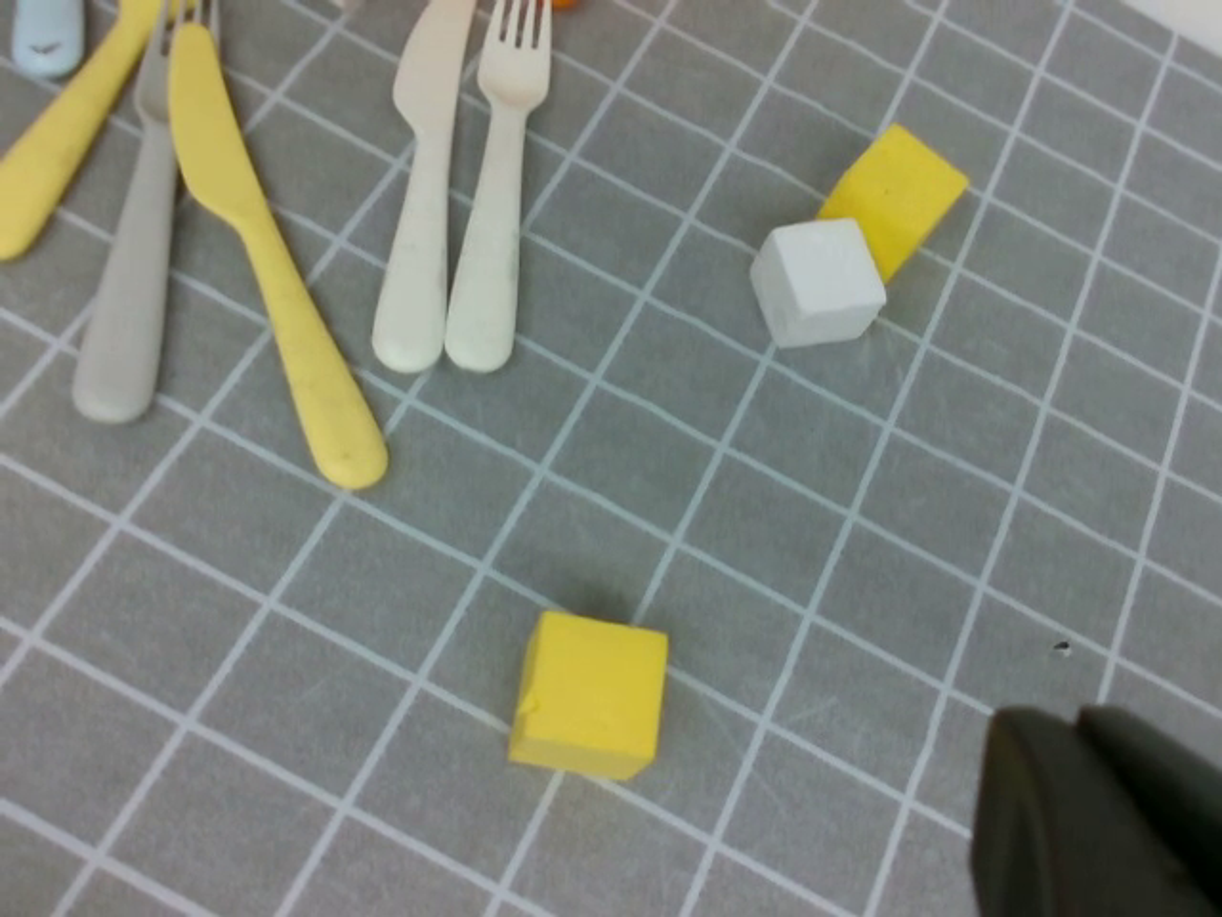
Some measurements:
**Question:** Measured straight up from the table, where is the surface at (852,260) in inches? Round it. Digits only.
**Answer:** 1

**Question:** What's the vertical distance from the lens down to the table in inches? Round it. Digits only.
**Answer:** 13

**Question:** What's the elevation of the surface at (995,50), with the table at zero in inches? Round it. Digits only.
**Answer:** 0

